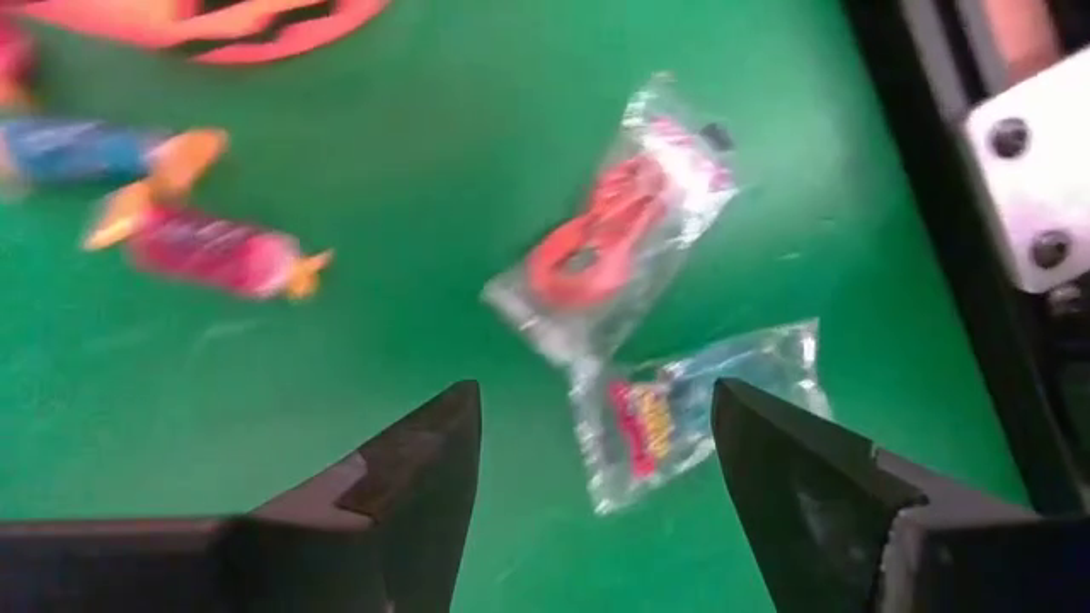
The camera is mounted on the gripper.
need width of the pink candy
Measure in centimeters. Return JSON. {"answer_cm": 1.8}
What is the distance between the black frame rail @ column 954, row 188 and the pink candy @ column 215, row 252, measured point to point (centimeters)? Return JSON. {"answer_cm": 19.6}
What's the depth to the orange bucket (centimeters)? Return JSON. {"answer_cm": 13.7}
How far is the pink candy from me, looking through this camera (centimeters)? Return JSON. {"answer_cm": 14.2}
